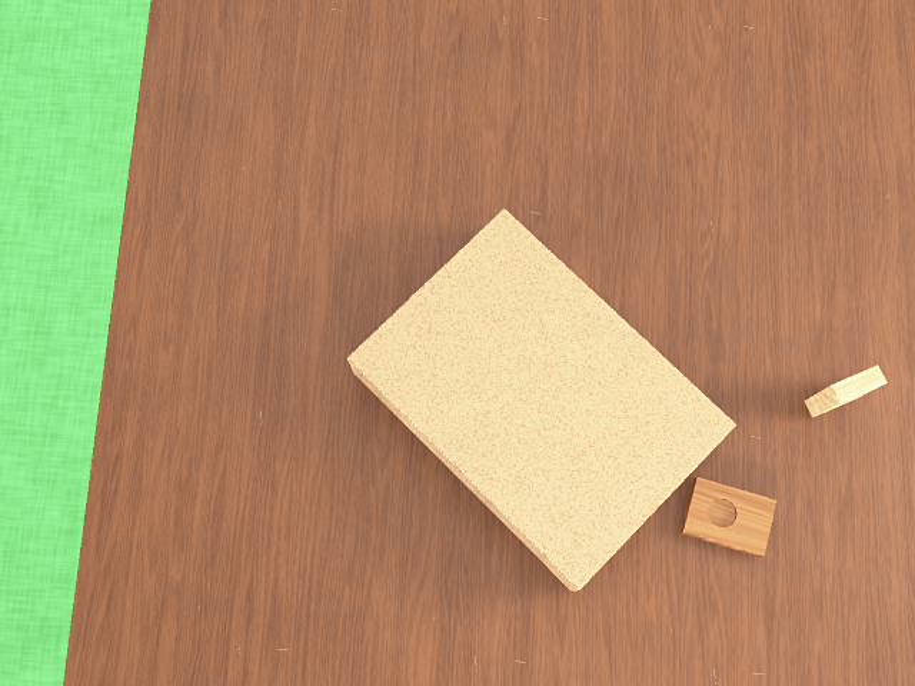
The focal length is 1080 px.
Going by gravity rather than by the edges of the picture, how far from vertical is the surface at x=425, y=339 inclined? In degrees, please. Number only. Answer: 90
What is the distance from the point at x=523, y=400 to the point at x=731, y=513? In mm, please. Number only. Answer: 186
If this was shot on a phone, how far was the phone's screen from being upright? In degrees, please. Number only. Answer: 76
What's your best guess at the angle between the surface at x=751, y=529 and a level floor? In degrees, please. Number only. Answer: 0
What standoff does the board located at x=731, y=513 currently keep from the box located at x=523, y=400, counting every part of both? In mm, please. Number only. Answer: 8
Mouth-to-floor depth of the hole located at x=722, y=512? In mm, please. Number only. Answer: 5
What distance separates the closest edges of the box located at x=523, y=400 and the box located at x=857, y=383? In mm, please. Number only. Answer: 75
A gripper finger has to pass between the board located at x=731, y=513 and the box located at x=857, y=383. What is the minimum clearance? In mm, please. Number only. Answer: 75
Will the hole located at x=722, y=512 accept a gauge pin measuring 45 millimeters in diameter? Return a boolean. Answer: false
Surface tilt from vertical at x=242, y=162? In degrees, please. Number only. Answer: 90
